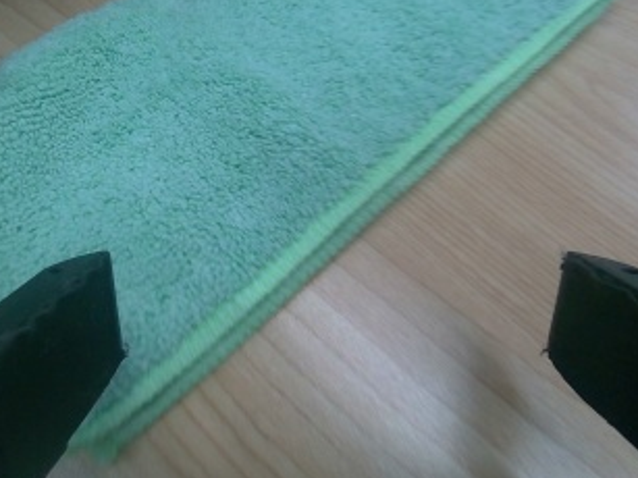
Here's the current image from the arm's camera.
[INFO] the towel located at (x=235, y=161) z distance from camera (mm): 135
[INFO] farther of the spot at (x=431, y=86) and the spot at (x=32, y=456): spot at (x=431, y=86)
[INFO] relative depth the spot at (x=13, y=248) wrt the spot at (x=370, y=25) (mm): -59
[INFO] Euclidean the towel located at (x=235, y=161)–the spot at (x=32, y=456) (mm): 94
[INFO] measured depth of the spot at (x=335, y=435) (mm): 107
